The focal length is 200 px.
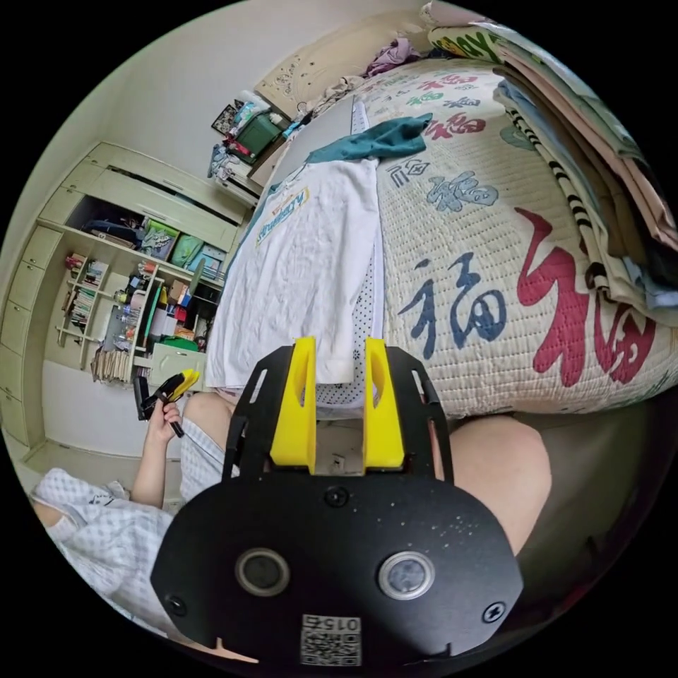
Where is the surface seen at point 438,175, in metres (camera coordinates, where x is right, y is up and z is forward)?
(0.138, 0.237, 0.200)

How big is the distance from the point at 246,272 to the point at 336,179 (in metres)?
0.331

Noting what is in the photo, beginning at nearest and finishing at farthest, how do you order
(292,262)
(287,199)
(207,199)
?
1. (292,262)
2. (287,199)
3. (207,199)

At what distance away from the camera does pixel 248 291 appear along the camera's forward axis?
438mm

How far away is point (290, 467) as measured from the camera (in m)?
0.059

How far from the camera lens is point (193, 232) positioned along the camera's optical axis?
6.013ft

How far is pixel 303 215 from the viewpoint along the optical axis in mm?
373

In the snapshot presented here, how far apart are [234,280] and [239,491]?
2.115 ft

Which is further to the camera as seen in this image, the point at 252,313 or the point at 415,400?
the point at 252,313

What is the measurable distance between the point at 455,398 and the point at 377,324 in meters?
0.114

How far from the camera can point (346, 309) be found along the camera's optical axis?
0.230 m

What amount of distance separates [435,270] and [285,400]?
0.195 metres

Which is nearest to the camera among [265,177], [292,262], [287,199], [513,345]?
[513,345]

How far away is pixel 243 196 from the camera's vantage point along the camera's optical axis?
1727mm

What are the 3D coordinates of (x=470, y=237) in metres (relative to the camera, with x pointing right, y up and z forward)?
(0.137, 0.113, 0.168)

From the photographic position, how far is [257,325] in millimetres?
363

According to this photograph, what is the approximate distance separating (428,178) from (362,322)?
0.775 feet

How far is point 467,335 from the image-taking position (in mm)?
159

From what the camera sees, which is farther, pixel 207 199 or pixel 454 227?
pixel 207 199

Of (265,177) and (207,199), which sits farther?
(207,199)

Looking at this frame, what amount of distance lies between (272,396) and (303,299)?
0.744ft

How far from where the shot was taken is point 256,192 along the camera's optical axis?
1691mm

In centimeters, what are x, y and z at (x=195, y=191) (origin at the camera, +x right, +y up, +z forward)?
(-190.6, 200.4, 174.3)
